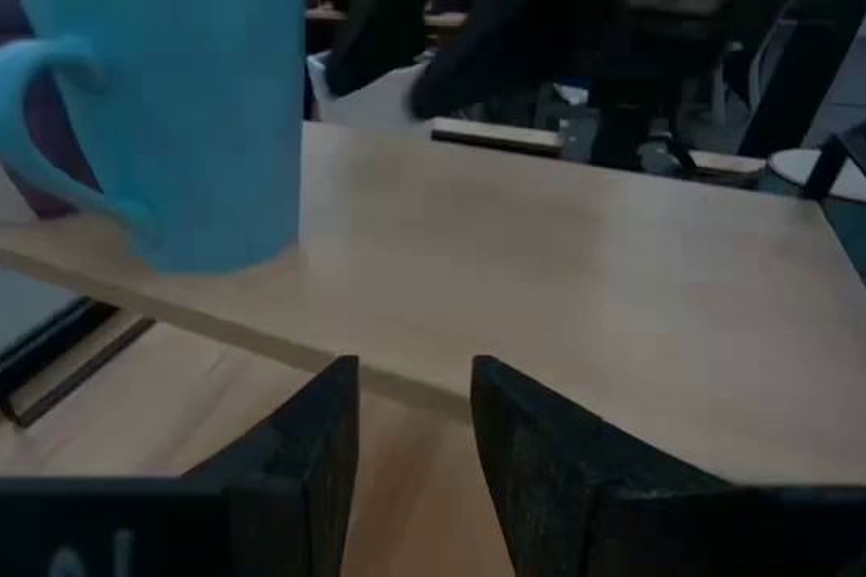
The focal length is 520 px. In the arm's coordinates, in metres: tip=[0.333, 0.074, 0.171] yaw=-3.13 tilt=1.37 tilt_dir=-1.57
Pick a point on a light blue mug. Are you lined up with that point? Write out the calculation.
Light blue mug: pixel (175, 71)
Spot straight below the gripper: (416, 475)
Gap right in the picture ~ -0.068 m
Gap up in the picture ~ 0.075 m
Picture right, in the arm's axes = (cos(yaw), sin(yaw)) = (cos(-3.13), sin(-3.13)) = (-1.000, -0.012)
Picture up, in the arm's axes = (-sin(yaw), cos(yaw)) = (0.012, -1.000)
Move = gap right * picture right + gap up * picture up = -0.068 * (-1.000, -0.012) + 0.075 * (0.012, -1.000) = (0.069, -0.074) m
Goal = tip + move = (0.333, 0.074) + (0.069, -0.074) = (0.402, 0.000) m
Length of the move = sqrt(0.069**2 + (-0.074)**2) = 0.101 m
Lined up (within 0.02 m)? 0.101 >= 0.02, so no
